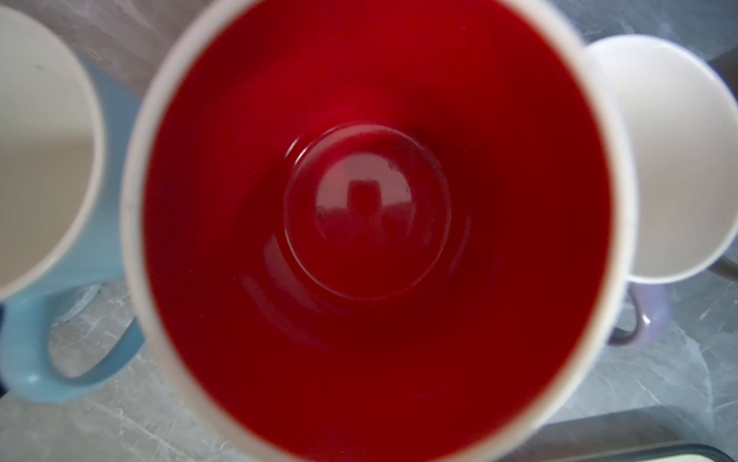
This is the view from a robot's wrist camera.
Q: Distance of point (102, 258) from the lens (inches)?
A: 3.4 in.
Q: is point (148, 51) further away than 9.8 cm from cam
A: Yep.
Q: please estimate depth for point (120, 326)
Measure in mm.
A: 175 mm.
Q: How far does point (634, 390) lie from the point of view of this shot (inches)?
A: 7.4 in.
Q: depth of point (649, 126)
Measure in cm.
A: 11.4 cm.
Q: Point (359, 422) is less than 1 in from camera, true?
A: Nope.
